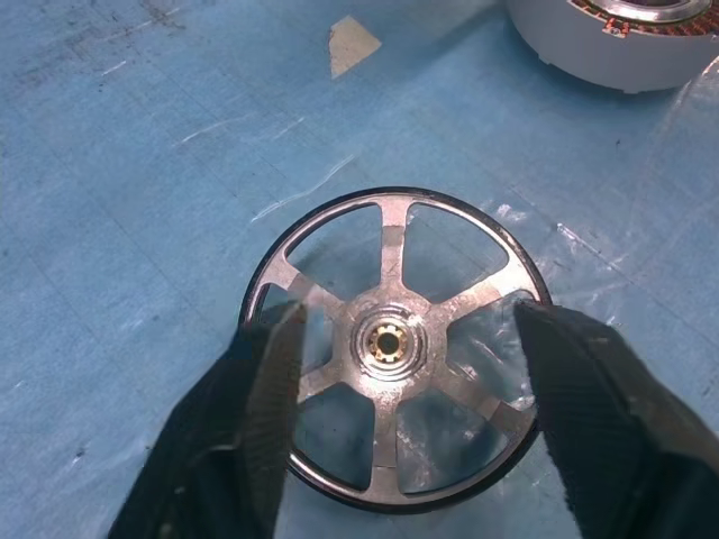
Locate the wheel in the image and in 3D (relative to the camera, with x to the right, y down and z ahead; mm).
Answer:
(365, 350), at (1, 20, 111)

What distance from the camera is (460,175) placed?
0.167 meters

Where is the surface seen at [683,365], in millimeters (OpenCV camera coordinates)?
(102, 30, 140)

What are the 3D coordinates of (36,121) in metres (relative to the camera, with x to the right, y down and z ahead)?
(-0.131, -0.060, 0.178)

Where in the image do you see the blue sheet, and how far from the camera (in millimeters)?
(438, 254), 154 millimeters

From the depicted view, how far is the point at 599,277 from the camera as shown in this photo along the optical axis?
0.496 feet

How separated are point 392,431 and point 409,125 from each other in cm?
11.9

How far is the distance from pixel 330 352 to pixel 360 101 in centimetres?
10.4

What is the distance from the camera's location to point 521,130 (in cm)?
17.6

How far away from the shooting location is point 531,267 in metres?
0.111

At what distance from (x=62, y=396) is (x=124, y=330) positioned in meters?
0.026

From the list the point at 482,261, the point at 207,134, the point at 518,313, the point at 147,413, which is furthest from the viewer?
the point at 207,134

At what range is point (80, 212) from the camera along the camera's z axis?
0.161m

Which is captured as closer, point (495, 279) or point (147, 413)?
point (495, 279)

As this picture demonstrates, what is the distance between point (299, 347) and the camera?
0.313 ft

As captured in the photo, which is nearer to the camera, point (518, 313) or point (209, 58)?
point (518, 313)

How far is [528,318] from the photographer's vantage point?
9.7 cm

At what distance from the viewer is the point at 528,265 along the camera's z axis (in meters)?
0.111

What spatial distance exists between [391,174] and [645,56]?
0.327ft

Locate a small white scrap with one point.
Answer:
(351, 44)
